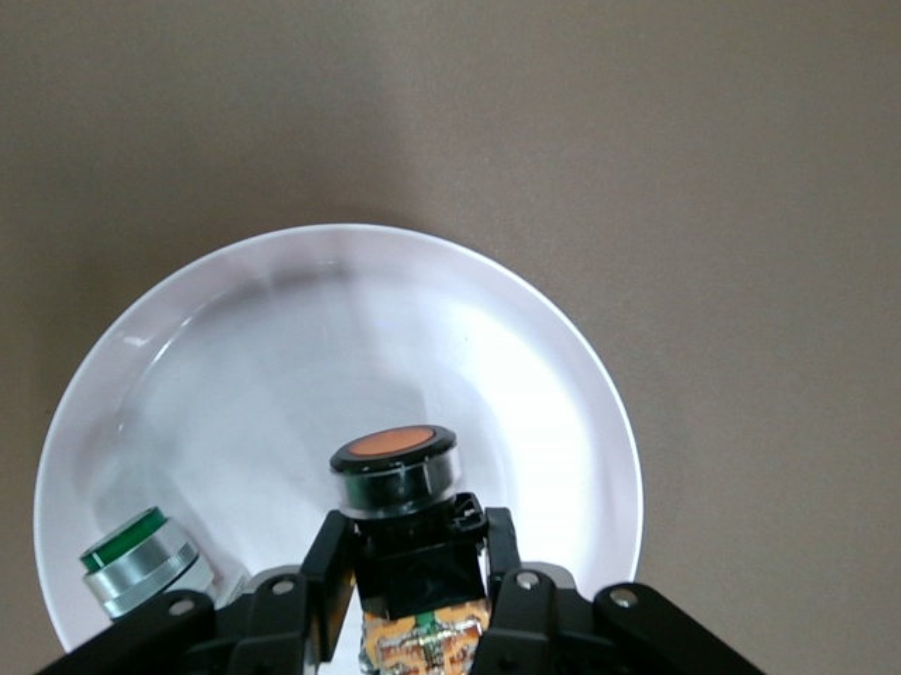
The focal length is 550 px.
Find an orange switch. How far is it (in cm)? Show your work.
Pixel: (397, 473)
Edge pixels: (357, 562), (483, 542)
Apparent span = √((483 − 357)² + (562 − 542)²) = 128 px
Physical span ≈ 3.3 cm
Depth = focal length × physical span / apparent span = 550 × 3.3 / 128 = 14.2 cm
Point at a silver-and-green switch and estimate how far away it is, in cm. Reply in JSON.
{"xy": [140, 564], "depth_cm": 15.3}
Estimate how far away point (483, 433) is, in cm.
18.3
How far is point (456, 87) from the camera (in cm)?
17.6
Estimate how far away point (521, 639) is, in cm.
9.0
